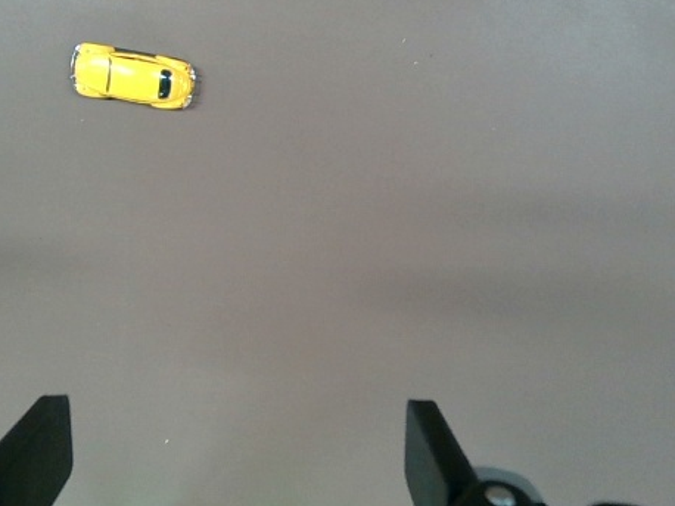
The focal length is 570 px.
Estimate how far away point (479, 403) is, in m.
0.62
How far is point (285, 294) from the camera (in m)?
0.59
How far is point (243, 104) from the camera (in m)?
0.54
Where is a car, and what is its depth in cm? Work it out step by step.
Pixel: (134, 75)
Edge pixels: (72, 67), (195, 86)
Apparent size = sqrt((195 - 72)**2 + (86 - 67)**2) = 124 px
Actual size ~ 11.0 cm
Distance from the camera = focal length * actual size / apparent size = 570 * 11.0 / 124 = 50.6 cm
